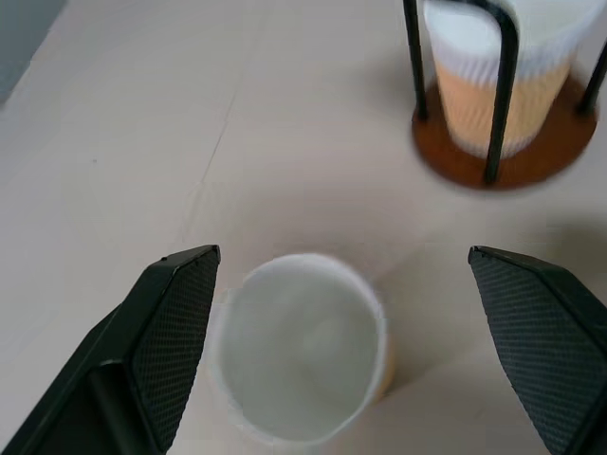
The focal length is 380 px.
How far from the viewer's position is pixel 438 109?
254 mm

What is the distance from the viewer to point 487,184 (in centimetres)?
22.5

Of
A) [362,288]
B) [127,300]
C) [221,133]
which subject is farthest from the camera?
[221,133]

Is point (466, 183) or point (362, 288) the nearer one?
point (362, 288)

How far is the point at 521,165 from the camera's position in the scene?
8.66 inches

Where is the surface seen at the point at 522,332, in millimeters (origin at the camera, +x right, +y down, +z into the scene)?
(46, 22, 78)

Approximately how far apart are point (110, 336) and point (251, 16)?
0.398 m

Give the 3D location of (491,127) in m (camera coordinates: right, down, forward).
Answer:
(0.093, -0.051, 0.185)

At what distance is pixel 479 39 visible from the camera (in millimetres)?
157

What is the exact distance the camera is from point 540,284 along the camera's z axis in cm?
7.3

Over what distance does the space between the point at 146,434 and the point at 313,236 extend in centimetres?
20.4

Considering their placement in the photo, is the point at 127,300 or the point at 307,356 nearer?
the point at 127,300

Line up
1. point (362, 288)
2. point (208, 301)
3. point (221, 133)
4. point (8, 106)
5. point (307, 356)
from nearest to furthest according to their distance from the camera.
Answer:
point (208, 301) → point (362, 288) → point (307, 356) → point (221, 133) → point (8, 106)

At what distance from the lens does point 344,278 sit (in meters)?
0.156

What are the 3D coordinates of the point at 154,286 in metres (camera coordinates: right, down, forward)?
(-0.029, 0.011, 0.071)

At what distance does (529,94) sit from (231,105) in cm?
24.7

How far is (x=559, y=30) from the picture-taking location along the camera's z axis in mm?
147

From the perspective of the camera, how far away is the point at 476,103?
0.630 feet

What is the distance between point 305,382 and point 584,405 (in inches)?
5.77

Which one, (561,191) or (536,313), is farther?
(561,191)

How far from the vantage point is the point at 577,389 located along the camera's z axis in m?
0.064

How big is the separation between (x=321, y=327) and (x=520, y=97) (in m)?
0.157

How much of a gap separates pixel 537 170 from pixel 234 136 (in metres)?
0.233
